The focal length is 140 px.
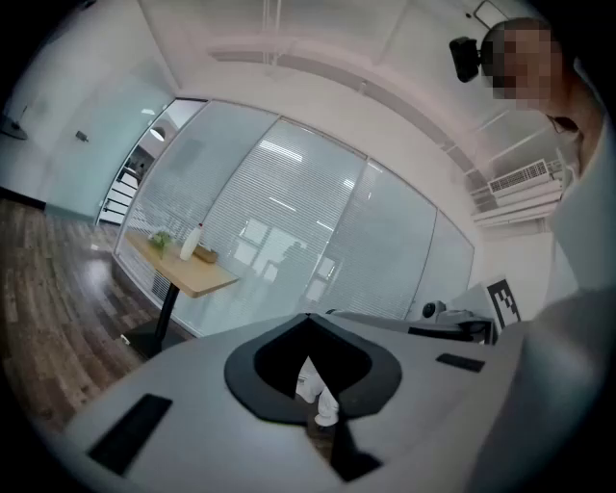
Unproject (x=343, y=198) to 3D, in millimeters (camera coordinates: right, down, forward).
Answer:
(332, -436, 1300)

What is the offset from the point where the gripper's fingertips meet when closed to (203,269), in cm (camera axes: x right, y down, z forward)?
(-67.5, 10.0, 70.0)

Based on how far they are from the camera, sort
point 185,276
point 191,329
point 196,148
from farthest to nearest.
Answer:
point 196,148, point 191,329, point 185,276

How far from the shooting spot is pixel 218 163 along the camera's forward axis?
1178mm

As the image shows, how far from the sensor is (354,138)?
137.9 centimetres

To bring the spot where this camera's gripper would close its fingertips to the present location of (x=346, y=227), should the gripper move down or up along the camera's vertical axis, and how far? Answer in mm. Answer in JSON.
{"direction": "up", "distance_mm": 212}

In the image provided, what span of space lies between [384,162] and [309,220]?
112.9cm

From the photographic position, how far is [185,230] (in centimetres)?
108.0

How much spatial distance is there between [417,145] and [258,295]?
105.69 inches

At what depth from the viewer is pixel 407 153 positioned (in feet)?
4.801

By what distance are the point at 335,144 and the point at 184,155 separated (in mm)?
1650

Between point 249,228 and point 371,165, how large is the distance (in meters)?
1.387

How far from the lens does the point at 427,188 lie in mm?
1440

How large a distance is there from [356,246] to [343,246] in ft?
0.424

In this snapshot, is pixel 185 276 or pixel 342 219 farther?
pixel 342 219

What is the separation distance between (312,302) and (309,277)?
216mm

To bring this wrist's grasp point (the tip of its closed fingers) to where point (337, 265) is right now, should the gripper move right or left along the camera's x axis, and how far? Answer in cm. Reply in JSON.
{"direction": "right", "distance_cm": 24.8}

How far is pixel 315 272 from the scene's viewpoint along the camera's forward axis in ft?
3.941

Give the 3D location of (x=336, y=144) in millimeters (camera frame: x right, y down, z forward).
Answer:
(308, -1077, 1359)

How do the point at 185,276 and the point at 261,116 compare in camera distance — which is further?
the point at 261,116

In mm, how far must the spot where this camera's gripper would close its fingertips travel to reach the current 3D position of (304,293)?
1121

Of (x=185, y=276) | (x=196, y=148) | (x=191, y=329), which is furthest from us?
(x=196, y=148)

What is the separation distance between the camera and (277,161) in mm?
1261

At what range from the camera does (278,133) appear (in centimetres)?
129.3

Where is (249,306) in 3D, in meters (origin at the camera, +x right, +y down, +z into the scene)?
(-0.484, 0.515, 1.115)

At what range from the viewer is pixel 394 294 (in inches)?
49.95

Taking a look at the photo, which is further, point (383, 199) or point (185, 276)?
point (383, 199)
